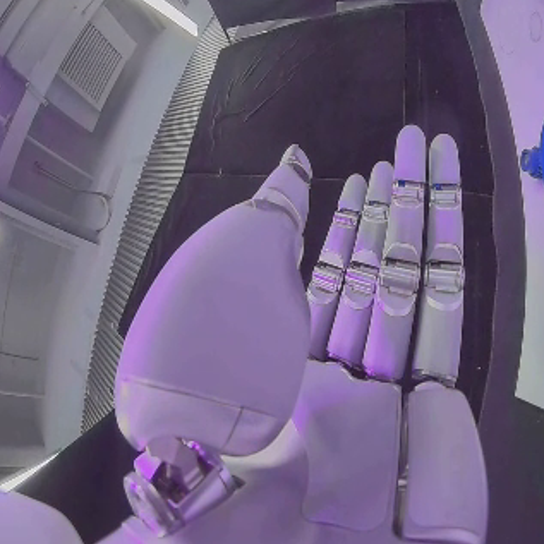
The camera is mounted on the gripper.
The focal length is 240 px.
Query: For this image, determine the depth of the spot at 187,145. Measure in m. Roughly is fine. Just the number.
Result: 1.2
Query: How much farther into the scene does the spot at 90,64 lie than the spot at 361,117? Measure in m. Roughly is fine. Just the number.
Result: 0.5
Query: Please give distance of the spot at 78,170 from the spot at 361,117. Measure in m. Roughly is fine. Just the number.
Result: 2.1
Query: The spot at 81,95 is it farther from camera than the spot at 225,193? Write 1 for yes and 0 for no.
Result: 1
